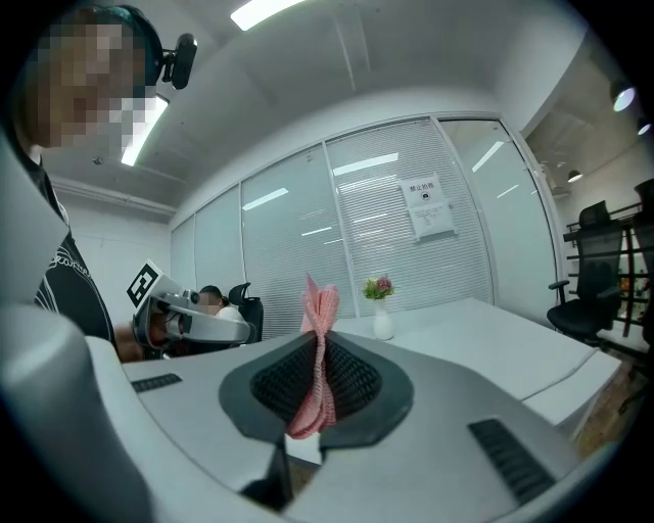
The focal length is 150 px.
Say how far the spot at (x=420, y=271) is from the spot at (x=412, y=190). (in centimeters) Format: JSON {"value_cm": 66}
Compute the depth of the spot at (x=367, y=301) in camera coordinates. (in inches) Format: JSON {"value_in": 46}
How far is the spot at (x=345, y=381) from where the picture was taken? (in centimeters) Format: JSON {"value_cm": 8}
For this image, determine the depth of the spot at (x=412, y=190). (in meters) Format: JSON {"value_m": 1.11}
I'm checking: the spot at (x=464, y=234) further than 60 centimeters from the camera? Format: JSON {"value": true}
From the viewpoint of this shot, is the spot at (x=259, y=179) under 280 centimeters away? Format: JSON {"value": true}
